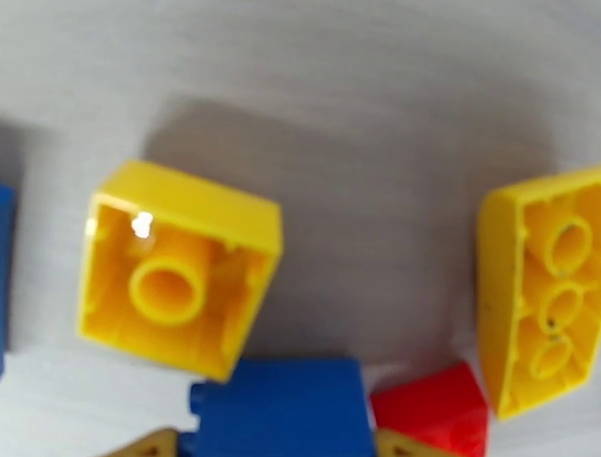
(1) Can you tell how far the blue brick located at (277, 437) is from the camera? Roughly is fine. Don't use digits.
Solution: eight centimetres
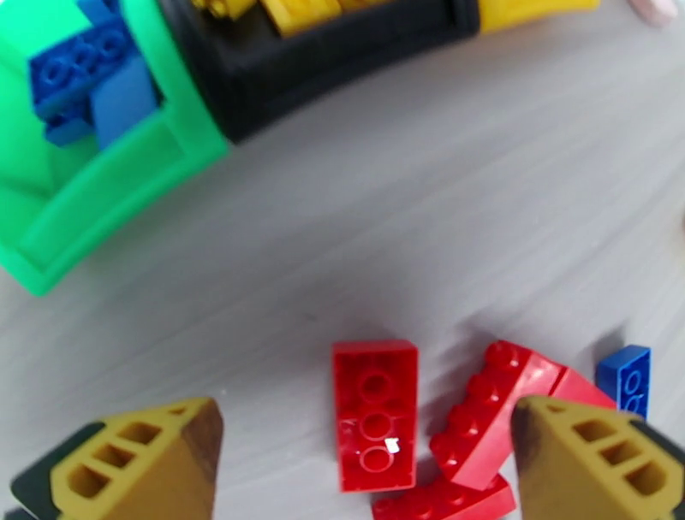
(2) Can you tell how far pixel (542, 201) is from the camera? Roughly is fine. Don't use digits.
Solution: sixteen centimetres
